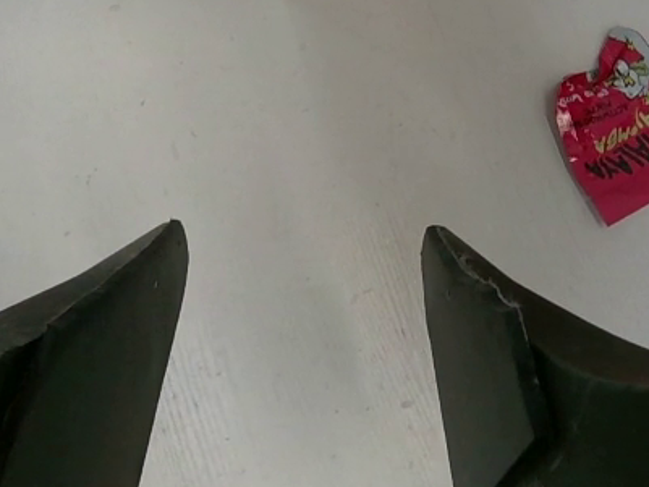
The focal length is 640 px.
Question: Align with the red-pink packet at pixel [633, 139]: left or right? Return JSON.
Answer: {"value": "right"}

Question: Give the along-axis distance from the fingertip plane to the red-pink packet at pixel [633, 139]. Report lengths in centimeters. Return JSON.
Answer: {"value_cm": 17.6}

